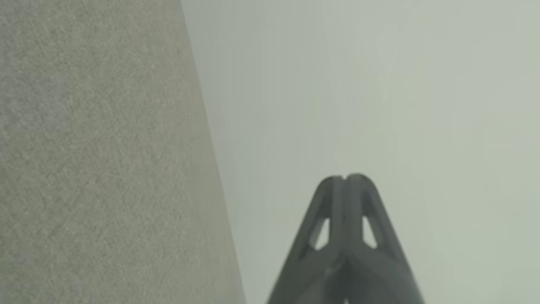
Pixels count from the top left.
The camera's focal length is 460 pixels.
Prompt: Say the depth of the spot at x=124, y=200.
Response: 267 mm

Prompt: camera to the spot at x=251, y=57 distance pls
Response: 567 mm

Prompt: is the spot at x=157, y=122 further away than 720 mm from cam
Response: No

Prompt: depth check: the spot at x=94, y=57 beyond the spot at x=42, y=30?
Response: Yes

